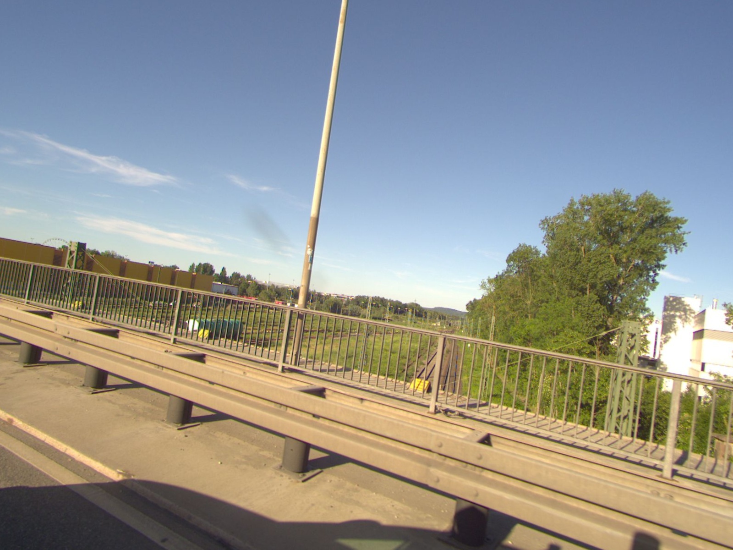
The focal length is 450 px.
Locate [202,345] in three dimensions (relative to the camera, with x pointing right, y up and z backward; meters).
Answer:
(-3.01, -1.26, -8.31)

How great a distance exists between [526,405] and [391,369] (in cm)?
2214

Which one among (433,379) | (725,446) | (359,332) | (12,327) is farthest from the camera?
(433,379)

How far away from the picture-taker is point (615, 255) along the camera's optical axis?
78471 millimetres

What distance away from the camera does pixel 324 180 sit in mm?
7449

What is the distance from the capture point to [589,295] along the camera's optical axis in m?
75.8

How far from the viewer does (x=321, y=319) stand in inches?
260

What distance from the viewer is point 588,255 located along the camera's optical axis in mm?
77581

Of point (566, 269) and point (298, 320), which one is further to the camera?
point (566, 269)

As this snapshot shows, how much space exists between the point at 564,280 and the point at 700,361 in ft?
85.4

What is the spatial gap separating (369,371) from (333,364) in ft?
21.3

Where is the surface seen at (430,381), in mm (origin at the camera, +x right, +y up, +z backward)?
(10262, -16503, -72252)

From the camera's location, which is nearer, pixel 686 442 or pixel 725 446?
pixel 725 446

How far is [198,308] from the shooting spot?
25.8 feet

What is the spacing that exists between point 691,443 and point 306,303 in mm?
47520

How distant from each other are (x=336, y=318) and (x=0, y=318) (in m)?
3.95

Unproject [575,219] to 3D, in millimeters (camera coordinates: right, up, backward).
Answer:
(36734, 9313, -79625)

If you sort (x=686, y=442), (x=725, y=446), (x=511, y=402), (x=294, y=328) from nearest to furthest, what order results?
(x=294, y=328)
(x=725, y=446)
(x=686, y=442)
(x=511, y=402)

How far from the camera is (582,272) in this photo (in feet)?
255

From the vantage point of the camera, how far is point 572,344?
40462mm

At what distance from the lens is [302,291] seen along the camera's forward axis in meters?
7.20

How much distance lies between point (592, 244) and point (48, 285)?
267 ft
